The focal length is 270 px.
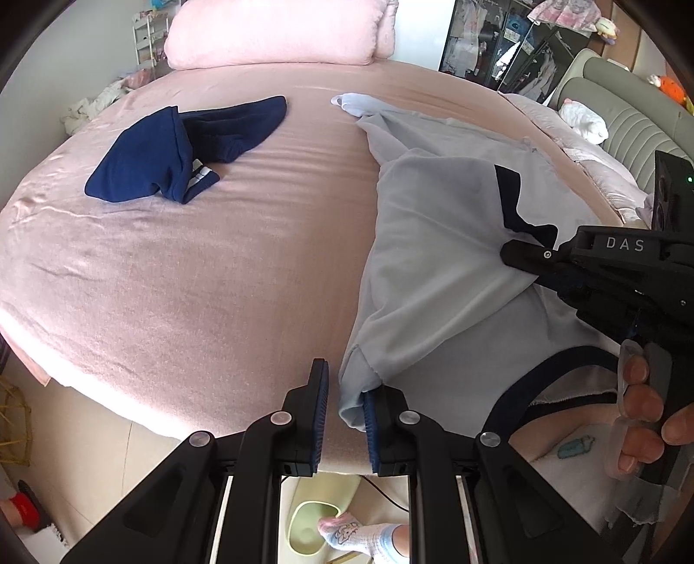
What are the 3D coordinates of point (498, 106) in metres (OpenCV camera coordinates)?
(0.512, -0.631, 0.605)

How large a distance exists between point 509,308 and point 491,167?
0.09m

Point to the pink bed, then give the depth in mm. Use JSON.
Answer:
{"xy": [187, 295], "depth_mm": 138}

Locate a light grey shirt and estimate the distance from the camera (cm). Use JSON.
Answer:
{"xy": [438, 277], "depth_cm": 13.4}

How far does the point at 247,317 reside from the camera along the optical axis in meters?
0.14

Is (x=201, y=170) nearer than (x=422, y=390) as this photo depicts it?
No

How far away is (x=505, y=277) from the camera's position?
0.469ft

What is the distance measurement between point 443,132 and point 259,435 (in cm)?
40.6

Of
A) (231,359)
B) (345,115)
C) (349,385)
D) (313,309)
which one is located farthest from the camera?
(345,115)

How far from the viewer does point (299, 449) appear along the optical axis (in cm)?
6.5

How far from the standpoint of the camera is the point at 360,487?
0.42m

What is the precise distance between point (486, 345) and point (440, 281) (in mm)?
45

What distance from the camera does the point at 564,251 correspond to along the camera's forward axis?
0.10 meters

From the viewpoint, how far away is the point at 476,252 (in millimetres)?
148

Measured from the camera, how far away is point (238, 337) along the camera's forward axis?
129 mm

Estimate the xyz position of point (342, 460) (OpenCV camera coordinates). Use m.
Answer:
(0.000, 0.075, 0.106)

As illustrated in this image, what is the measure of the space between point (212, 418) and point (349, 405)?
0.219 feet

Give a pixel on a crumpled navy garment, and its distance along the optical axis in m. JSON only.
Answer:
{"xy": [173, 160], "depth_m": 0.163}

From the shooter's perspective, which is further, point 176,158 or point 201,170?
point 201,170

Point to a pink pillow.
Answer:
(277, 32)

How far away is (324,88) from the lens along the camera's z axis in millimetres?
405
